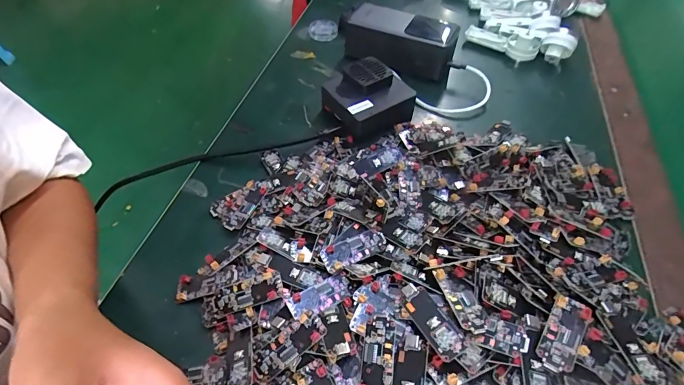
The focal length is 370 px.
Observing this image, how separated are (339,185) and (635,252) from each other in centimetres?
25.1

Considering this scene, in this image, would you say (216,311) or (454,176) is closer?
(216,311)

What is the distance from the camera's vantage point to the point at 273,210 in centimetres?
32.0

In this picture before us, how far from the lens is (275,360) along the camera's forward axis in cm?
23.3

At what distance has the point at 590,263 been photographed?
261mm

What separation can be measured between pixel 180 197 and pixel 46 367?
196 millimetres

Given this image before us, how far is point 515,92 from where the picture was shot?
0.448 metres

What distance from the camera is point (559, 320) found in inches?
8.88

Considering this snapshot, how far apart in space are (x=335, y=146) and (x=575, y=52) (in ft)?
1.140

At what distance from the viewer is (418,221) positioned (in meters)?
0.295

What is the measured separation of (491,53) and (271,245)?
1.329 ft

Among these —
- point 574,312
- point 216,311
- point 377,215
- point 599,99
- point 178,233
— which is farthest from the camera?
point 599,99

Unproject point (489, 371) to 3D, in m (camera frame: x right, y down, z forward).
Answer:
(0.087, 0.106, 0.219)

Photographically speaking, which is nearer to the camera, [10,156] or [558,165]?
[10,156]

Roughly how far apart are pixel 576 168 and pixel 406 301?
21.6 centimetres

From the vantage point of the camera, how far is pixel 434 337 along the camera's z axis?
0.730 ft

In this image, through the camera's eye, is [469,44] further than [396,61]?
Yes

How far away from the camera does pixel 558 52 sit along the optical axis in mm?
469

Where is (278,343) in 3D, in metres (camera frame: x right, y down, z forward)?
(-0.041, 0.096, 0.236)

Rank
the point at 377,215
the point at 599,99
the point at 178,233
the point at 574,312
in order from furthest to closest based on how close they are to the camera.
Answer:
the point at 599,99, the point at 178,233, the point at 377,215, the point at 574,312

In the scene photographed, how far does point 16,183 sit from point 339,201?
0.246m

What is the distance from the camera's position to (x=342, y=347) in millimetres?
223

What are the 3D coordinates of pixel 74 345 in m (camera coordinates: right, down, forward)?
(-0.123, 0.070, 0.170)
